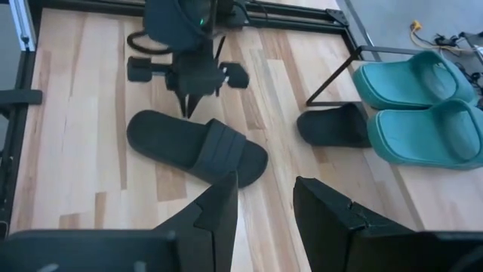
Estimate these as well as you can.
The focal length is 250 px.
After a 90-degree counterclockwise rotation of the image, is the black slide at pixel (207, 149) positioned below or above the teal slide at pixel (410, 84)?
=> Below.
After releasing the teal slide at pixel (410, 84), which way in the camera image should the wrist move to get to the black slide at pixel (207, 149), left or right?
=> Left.
